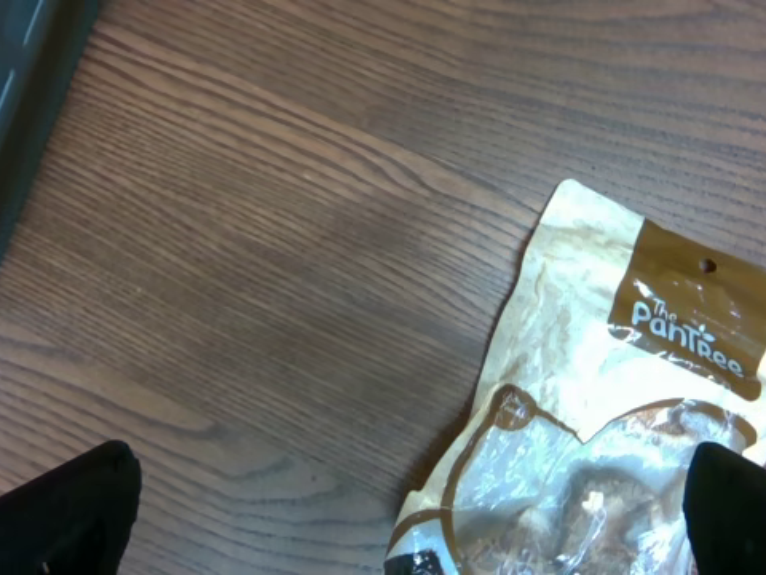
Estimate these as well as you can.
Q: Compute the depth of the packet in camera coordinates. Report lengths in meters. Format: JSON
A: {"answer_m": 0.220}
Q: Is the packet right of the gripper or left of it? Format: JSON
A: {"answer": "right"}
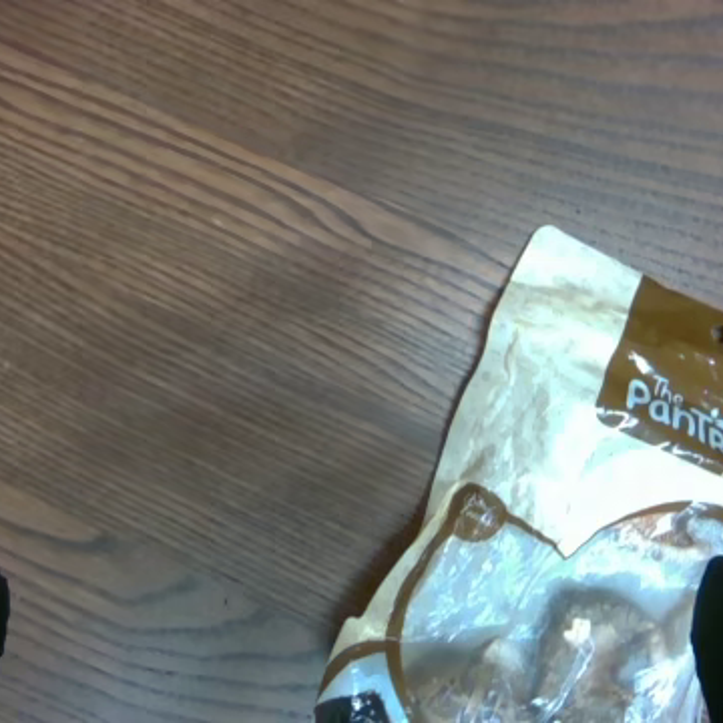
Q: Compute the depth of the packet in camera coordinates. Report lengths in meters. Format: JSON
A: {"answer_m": 0.217}
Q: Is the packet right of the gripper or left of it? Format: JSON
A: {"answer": "right"}
